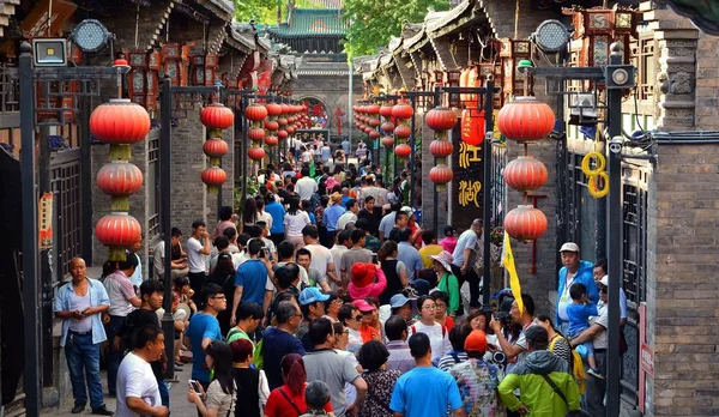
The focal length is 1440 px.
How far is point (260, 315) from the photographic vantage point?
11570 millimetres

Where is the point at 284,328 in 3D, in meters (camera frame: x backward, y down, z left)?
(-11.23, 0.94, 0.58)

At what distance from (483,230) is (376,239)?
3.56 m

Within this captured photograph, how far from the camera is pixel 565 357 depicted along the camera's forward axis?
11156 millimetres

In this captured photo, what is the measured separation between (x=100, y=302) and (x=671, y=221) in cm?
559

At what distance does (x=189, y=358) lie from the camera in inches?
676

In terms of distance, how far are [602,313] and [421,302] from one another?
6.54ft

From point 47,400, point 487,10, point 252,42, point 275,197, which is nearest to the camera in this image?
point 47,400

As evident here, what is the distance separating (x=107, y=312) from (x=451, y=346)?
13.7 feet

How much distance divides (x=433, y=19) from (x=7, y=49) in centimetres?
1546

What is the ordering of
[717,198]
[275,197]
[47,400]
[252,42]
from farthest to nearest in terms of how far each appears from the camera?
[252,42]
[275,197]
[47,400]
[717,198]

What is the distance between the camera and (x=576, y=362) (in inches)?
454

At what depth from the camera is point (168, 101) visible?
15.2 m

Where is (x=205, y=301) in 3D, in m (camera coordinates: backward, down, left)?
(-12.49, 0.80, 1.33)

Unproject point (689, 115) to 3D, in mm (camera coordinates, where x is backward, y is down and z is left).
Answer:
(-11828, -762, -2709)

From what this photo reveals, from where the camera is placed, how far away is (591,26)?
12.9 metres

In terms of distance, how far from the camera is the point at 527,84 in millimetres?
14031

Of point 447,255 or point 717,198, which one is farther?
point 447,255

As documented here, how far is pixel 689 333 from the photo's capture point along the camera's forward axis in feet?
38.6

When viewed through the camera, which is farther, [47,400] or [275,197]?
[275,197]

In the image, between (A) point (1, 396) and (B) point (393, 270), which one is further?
(B) point (393, 270)

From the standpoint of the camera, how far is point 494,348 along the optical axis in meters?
11.8

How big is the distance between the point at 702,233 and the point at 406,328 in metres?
2.57
